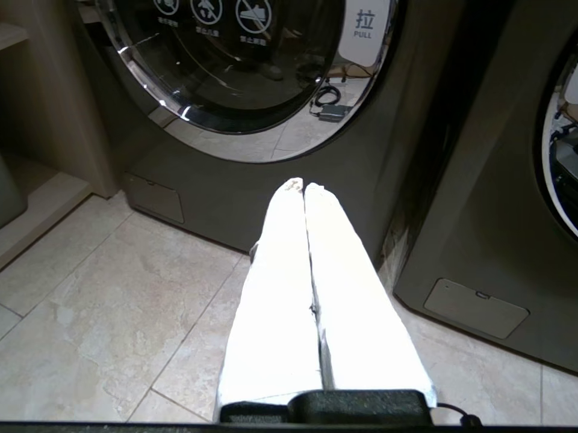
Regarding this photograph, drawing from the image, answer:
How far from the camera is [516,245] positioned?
640mm

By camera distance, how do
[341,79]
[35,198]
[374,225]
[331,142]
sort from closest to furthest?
[341,79], [331,142], [374,225], [35,198]

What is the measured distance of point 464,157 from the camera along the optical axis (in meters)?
0.599

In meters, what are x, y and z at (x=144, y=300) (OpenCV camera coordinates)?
(-0.322, 0.186, 0.868)

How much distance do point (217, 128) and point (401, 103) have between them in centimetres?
30.7

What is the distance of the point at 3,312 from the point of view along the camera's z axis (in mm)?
831

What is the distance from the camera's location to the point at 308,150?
2.132 ft

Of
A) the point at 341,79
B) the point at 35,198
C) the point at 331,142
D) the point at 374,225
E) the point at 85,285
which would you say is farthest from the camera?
the point at 35,198

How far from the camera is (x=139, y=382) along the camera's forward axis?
0.744 metres

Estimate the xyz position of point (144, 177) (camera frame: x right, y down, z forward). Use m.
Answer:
(-0.338, -0.092, 0.918)

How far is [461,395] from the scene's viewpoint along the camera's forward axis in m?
0.756

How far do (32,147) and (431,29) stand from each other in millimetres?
1046

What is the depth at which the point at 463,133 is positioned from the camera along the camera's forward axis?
0.584 m

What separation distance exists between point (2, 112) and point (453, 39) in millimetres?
1077

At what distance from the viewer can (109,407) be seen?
70.9 centimetres

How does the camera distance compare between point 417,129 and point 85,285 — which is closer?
point 417,129

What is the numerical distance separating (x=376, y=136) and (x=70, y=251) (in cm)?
78.0

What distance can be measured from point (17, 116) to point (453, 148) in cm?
103.3

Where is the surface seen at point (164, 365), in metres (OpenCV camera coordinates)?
(-0.244, 0.293, 0.767)

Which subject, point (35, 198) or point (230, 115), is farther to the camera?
point (35, 198)

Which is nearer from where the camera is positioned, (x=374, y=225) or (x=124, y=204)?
(x=374, y=225)

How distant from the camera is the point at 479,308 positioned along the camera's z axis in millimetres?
765

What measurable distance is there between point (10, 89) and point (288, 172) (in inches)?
28.68
